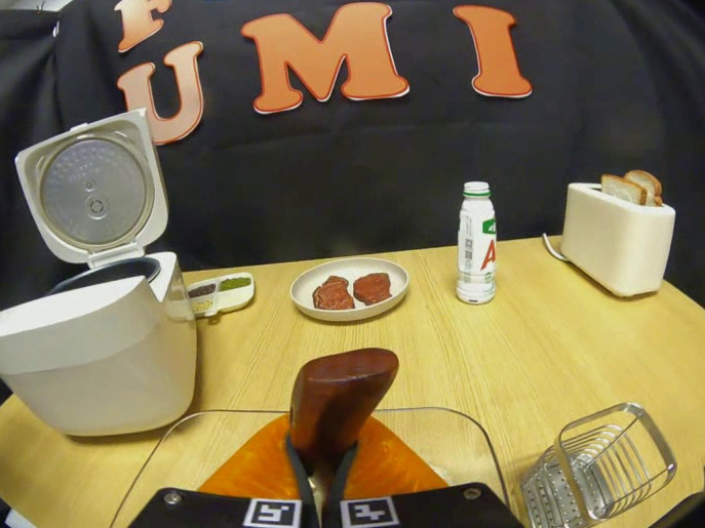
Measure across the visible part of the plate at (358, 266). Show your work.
Physical span ≈ 20.5 cm
Edge pixels: (292, 296), (409, 283)
Apparent span = sqrt((409 - 292)^2 + (296 - 283)^2) = 118 px
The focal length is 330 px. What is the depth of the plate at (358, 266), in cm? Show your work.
Depth = focal length * physical span / apparent span = 330 * 20.5 / 118 = 57.3 cm
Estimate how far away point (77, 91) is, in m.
0.72
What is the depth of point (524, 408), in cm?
24.0
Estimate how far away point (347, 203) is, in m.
0.76
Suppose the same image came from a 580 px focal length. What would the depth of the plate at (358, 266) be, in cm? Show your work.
Depth = focal length * physical span / apparent span = 580 * 20.5 / 118 = 100.8 cm
